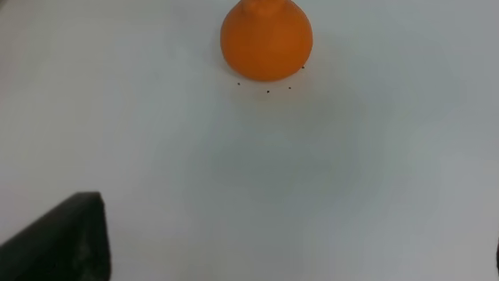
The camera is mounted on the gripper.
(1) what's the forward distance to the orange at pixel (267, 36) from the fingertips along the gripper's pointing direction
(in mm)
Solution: Something like 346 millimetres.
